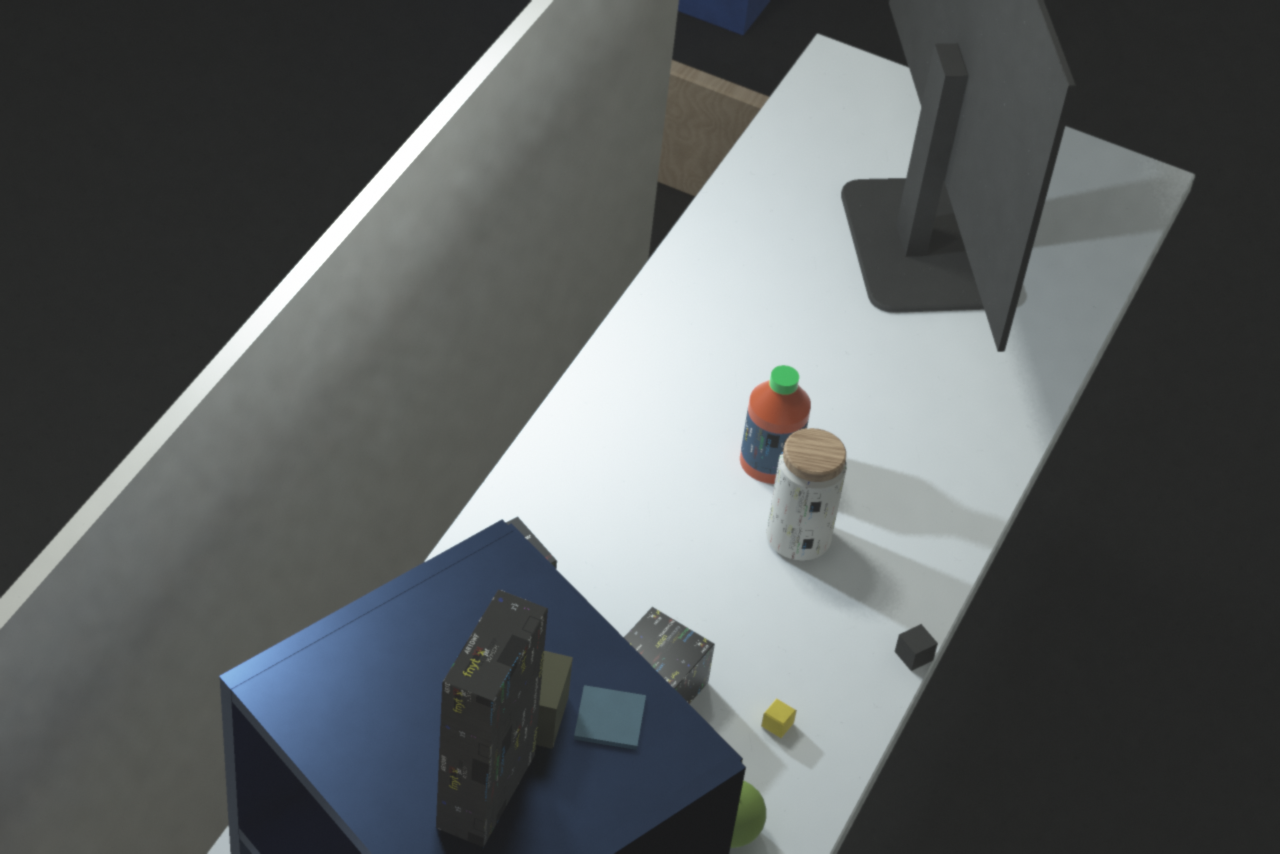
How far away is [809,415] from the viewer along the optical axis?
8.830 feet

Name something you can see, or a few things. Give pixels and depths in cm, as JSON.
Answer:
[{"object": "jar", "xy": [806, 494], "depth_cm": 257.9}, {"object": "monitor", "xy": [982, 156], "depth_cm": 274.3}]

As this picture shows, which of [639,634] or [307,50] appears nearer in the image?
[639,634]

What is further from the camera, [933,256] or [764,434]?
[933,256]

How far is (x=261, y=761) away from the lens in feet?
6.880

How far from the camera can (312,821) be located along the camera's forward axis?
7.054 ft

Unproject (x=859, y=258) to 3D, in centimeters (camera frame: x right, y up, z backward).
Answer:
(25.4, 19.5, -296.9)

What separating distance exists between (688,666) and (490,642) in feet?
2.219

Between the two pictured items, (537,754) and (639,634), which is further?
(639,634)

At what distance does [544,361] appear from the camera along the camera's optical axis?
3.415 m

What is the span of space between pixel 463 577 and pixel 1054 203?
4.053 feet

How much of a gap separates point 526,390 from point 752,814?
112.0 centimetres

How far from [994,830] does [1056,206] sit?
0.961 meters

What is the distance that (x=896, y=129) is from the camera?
3.143m

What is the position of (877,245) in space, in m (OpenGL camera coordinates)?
(0.276, 0.211, -2.984)

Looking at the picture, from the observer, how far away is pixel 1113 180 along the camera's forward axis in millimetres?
3113

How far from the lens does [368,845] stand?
191.3 centimetres

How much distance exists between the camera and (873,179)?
10.046 ft
